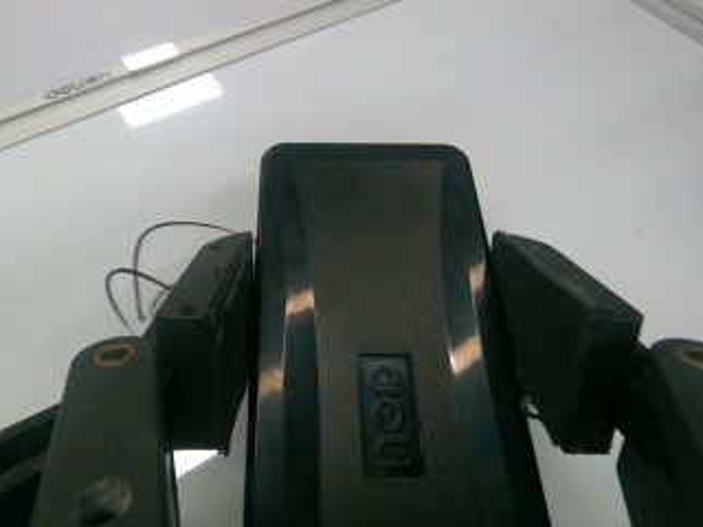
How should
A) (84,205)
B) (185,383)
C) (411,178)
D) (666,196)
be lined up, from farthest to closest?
(666,196) > (84,205) > (411,178) > (185,383)

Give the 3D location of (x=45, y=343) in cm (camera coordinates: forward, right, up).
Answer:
(11.6, -7.8, -2.0)

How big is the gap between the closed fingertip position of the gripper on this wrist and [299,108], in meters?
0.079

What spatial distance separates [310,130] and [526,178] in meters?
0.072

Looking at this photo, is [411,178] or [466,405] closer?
[466,405]

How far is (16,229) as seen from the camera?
13.0cm

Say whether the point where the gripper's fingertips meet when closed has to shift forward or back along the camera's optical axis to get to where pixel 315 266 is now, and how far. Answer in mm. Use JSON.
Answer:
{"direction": "back", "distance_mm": 24}

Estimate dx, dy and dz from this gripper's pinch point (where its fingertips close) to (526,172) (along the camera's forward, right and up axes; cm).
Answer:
(4.6, 5.3, 3.2)

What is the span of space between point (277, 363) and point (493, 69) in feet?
0.502

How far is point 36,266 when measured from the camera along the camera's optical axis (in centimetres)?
12.6

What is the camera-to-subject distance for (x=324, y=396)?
0.248 feet

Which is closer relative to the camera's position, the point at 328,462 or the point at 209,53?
the point at 328,462

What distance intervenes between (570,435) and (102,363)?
67 millimetres

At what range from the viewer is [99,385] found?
2.24 inches

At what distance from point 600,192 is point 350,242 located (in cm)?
10.5

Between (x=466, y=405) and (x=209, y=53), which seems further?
(x=209, y=53)

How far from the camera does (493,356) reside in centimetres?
8.1

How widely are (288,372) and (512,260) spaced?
0.044m

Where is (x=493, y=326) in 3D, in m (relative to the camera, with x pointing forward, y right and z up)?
(0.084, 0.024, -0.011)

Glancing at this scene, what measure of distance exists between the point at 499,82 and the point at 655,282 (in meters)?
0.088

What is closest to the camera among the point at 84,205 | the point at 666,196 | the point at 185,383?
the point at 185,383

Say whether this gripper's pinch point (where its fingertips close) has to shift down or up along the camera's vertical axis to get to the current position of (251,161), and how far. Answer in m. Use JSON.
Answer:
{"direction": "up", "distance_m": 0.035}

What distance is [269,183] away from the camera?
0.095 meters

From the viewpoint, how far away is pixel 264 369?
0.077m

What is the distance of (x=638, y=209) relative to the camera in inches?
6.05

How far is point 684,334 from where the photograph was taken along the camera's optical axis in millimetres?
132

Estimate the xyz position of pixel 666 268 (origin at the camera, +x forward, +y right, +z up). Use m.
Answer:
(0.143, 0.091, -0.002)
